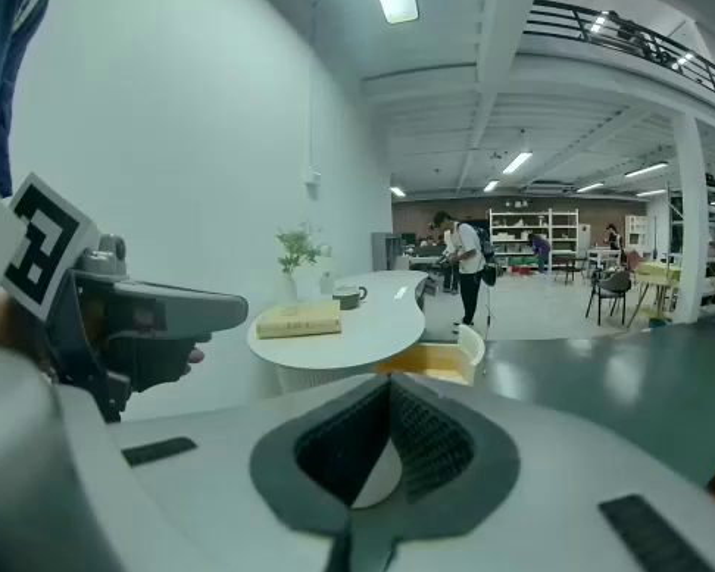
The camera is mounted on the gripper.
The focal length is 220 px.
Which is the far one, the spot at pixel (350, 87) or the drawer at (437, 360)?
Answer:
The spot at pixel (350, 87).
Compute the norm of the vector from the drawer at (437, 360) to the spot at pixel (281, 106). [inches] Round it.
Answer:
Around 49 in.
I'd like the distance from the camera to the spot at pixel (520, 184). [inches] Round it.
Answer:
Around 158 in.
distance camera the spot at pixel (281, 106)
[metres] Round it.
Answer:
Around 0.81 m.
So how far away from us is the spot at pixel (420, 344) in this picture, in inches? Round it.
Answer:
Around 29 in.
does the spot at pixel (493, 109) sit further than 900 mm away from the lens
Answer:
Yes.
